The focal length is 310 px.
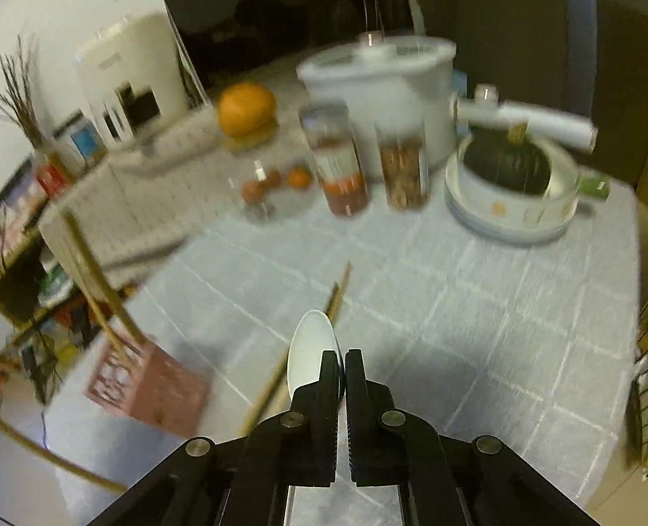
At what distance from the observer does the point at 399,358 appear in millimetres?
256

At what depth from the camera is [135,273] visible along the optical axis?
0.68 metres

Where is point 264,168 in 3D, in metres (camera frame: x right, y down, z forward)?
(-0.082, -0.130, 0.400)

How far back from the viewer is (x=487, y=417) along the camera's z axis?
197 mm

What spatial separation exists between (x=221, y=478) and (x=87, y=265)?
16.7cm

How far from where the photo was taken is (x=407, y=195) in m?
0.36

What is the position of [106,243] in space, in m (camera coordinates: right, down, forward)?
(-0.551, -0.058, 0.628)

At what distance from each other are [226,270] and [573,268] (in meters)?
0.43

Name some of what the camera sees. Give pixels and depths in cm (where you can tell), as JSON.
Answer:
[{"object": "grey checked tablecloth", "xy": [465, 329], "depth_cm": 25.4}, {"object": "white glossy plastic spoon", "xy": [309, 349]}]

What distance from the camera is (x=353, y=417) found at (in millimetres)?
80

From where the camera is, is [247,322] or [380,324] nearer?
[380,324]

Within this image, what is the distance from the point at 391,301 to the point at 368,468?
24.3 cm

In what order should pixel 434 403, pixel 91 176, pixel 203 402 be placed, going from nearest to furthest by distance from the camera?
pixel 434 403 → pixel 203 402 → pixel 91 176

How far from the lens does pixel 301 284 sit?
0.35 m

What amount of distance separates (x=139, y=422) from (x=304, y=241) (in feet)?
1.02

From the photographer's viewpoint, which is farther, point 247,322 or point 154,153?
point 154,153

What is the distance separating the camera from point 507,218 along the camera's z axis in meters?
0.27

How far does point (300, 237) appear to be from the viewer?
0.40 meters
